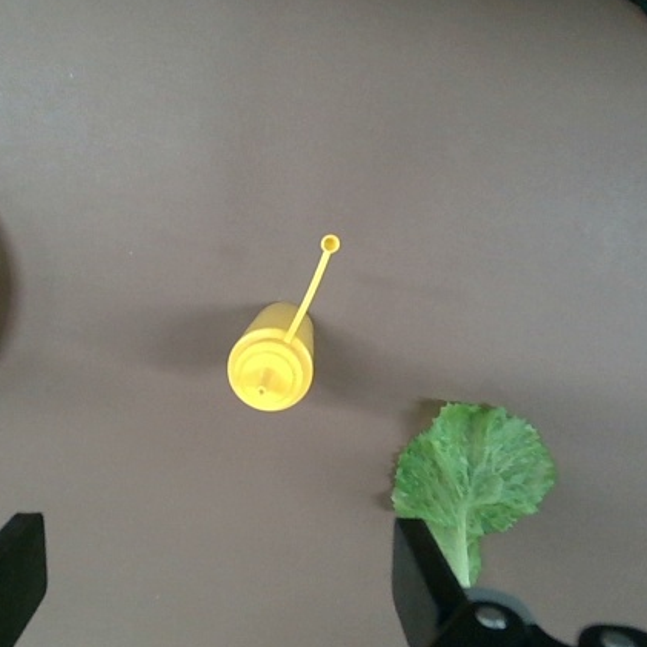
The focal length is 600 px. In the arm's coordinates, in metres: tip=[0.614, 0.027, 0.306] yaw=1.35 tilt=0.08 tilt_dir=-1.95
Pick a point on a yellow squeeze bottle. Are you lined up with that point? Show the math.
Yellow squeeze bottle: pixel (271, 361)
Where the gripper would land: (263, 396)
Gap right in the image ≈ 0.004 m
Gap up in the image ≈ 0.018 m
Image right, in the arm's axes = (cos(yaw), sin(yaw)) = (cos(1.35), sin(1.35)) = (0.219, 0.976)
Image up, in the arm's axes = (-sin(yaw), cos(yaw)) = (-0.976, 0.219)
Move = gap right · image right + gap up · image up = 0.004 · (0.219, 0.976) + 0.018 · (-0.976, 0.219) = (-0.017, 0.008) m
New position = tip + move = (0.614, 0.027) + (-0.017, 0.008) = (0.597, 0.035) m
Distance to move = √((-0.017)² + 0.008²) = 0.019 m
Lined up (within 0.02 m)? 0.019 < 0.02, so yes
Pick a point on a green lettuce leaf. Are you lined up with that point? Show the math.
Green lettuce leaf: pixel (477, 472)
Where the gripper would land: (263, 396)
Gap right in the image ≈ 0.152 m
Gap up in the image ≈ -0.093 m
Image right, in the arm's axes = (cos(yaw), sin(yaw)) = (cos(1.35), sin(1.35)) = (0.219, 0.976)
Image up, in the arm's axes = (-sin(yaw), cos(yaw)) = (-0.976, 0.219)
Move = gap right · image right + gap up · image up = 0.152 · (0.219, 0.976) + (-0.093) · (-0.976, 0.219) = (0.124, 0.128) m
New position = tip + move = (0.614, 0.027) + (0.124, 0.128) = (0.738, 0.155) m
Distance to move = √(0.124² + 0.128²) = 0.178 m
Lined up (within 0.02 m)? 0.178 ≥ 0.02, so no
